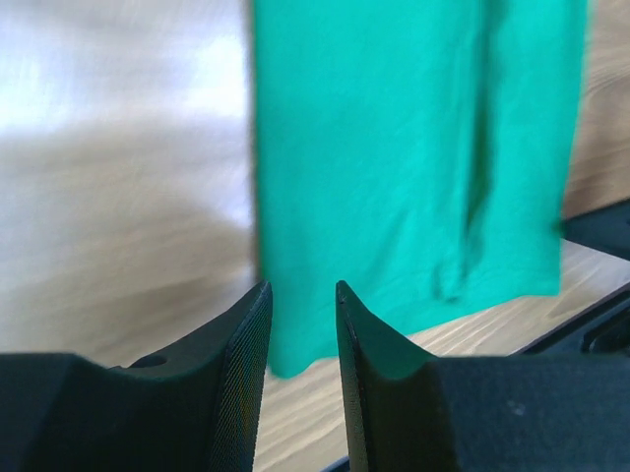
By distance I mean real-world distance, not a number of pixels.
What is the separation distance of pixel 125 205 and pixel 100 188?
1.0cm

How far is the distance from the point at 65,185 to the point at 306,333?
124 mm

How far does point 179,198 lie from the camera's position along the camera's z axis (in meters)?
0.153

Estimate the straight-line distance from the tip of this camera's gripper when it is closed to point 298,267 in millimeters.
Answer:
39

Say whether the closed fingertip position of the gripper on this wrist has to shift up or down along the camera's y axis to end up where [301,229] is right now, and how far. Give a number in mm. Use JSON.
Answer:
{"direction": "up", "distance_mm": 24}

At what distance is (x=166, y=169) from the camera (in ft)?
0.487

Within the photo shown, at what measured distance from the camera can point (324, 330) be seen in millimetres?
203

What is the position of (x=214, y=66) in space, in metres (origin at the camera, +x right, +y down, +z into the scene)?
(-0.040, -0.068, 0.149)

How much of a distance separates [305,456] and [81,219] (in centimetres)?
17.4

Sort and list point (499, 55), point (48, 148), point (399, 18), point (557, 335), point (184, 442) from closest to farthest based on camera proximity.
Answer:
point (184, 442) < point (48, 148) < point (399, 18) < point (499, 55) < point (557, 335)

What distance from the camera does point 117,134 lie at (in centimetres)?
13.7

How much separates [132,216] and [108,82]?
0.158ft

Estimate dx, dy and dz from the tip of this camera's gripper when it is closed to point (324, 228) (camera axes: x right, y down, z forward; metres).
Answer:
(0.010, -0.025, 0.041)

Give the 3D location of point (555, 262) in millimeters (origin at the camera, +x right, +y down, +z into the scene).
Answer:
(189, 17, 303)

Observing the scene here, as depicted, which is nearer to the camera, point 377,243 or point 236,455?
point 236,455

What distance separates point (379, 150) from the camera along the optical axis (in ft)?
0.642

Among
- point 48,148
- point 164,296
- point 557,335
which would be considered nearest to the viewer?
point 48,148

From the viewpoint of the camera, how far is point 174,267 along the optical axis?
0.519 ft

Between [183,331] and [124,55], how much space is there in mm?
110

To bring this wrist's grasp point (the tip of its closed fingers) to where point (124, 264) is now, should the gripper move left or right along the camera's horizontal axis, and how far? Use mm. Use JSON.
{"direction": "left", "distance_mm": 68}

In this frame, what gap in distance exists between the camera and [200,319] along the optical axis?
0.554ft

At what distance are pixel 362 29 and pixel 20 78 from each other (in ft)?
0.444

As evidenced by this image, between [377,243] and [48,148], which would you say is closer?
[48,148]

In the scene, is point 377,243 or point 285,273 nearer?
point 285,273

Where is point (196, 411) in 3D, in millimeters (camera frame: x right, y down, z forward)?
(-19, 27, 61)

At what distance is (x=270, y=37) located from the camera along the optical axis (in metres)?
0.156

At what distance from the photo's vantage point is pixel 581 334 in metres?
0.364
